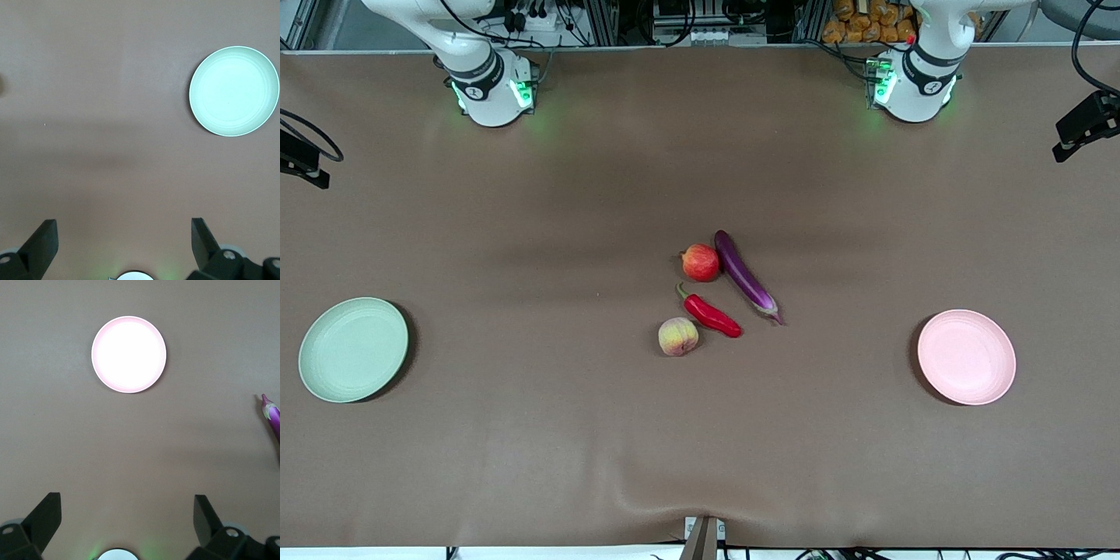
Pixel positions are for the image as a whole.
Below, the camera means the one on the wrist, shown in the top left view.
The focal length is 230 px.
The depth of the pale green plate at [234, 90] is 59.3cm.
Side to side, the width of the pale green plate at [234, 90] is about 23.0cm.
